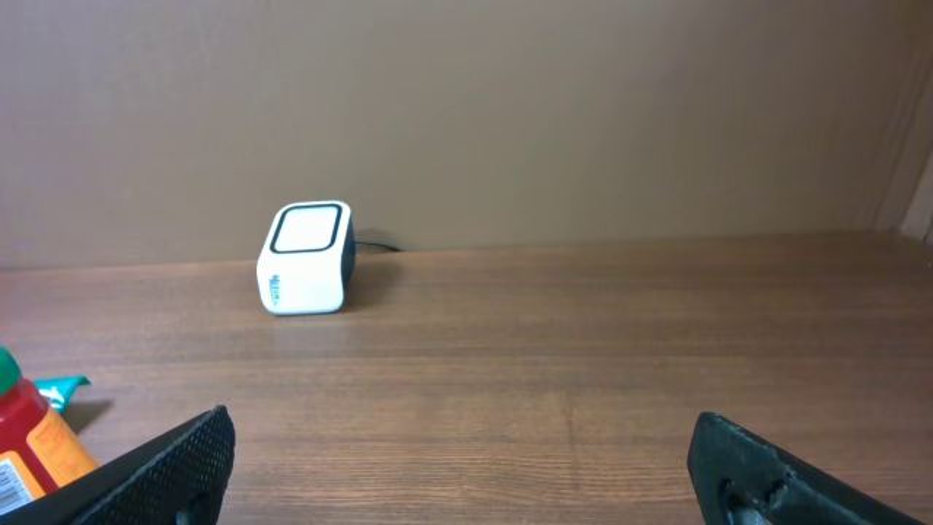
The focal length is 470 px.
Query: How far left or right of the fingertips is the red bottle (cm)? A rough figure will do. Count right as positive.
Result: -18
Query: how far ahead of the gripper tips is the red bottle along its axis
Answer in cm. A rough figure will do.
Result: 7
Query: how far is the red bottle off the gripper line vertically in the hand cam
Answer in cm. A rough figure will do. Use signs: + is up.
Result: -9
